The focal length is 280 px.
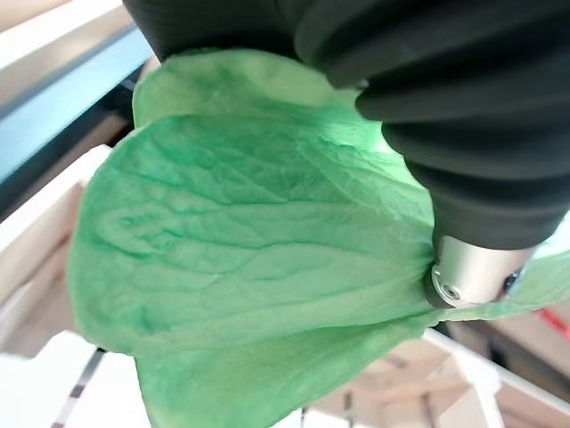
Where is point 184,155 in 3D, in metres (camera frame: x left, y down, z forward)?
(0.033, -0.023, 0.086)

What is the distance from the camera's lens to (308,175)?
0.09 m

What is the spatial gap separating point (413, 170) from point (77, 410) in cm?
30.8

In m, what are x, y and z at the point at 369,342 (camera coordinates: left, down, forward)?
(-0.029, 0.041, 0.102)

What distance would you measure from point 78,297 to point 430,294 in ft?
0.37

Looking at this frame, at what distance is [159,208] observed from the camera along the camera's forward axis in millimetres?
85

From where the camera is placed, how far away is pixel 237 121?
0.299 ft

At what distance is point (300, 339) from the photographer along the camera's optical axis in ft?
0.34

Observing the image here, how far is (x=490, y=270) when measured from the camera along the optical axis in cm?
8.1

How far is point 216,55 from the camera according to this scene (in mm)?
76

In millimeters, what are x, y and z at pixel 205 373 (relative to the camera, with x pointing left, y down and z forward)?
(31, 52, 101)

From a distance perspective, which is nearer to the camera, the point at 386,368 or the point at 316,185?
the point at 316,185

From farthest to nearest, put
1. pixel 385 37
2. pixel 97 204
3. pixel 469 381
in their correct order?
pixel 469 381
pixel 97 204
pixel 385 37

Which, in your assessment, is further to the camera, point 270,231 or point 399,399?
point 399,399

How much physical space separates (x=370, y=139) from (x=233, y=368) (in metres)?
0.10

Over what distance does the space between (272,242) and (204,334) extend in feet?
0.12

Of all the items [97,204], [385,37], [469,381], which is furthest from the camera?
[469,381]

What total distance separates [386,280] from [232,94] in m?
0.08

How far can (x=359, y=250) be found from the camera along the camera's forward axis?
0.09m

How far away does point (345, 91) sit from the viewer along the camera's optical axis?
0.270ft

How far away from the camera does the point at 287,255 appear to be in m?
0.09

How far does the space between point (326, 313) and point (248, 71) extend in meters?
0.08

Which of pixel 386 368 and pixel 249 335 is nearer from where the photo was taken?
pixel 249 335
